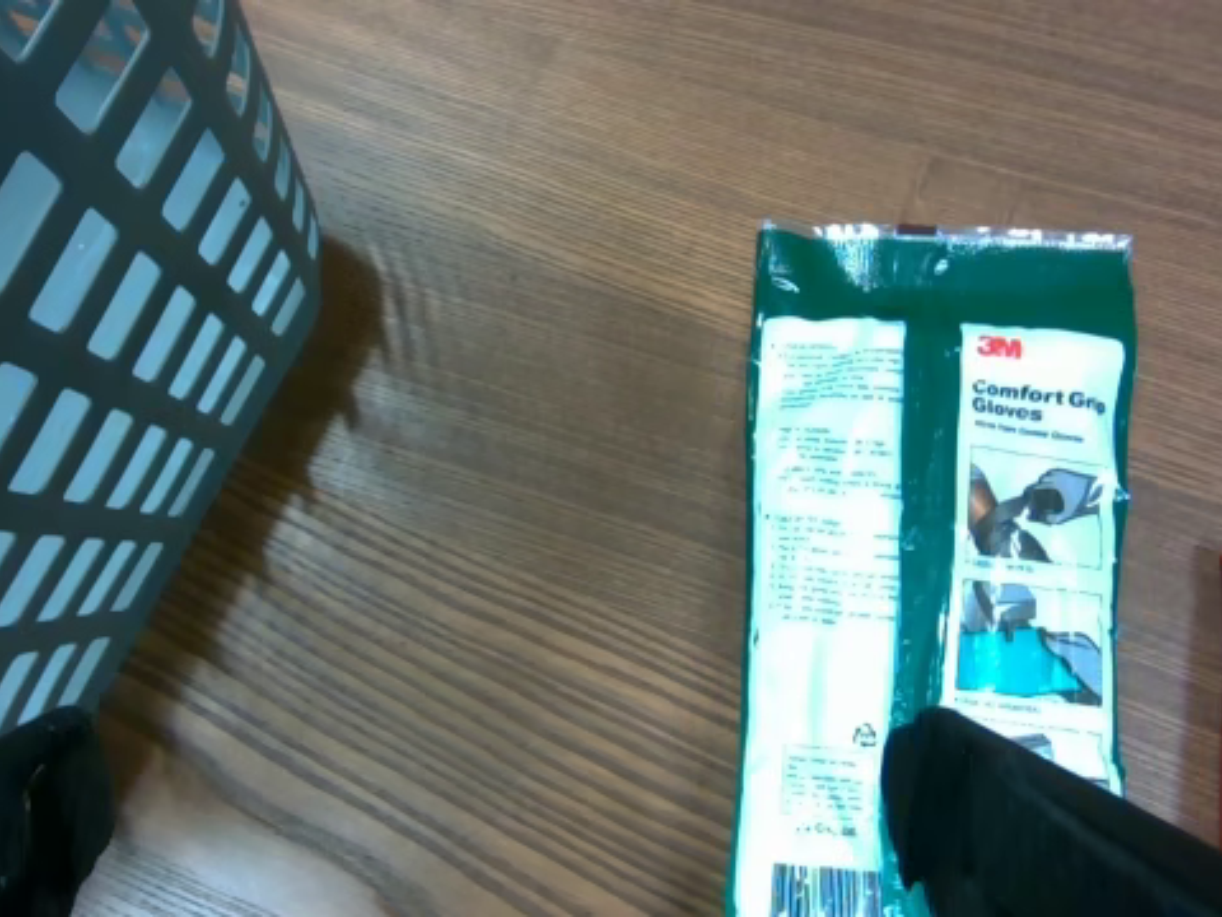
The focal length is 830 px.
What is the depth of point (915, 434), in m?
0.297
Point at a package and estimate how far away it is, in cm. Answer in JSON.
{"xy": [940, 340], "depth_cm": 30.5}
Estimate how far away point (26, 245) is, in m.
0.158
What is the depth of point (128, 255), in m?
0.189
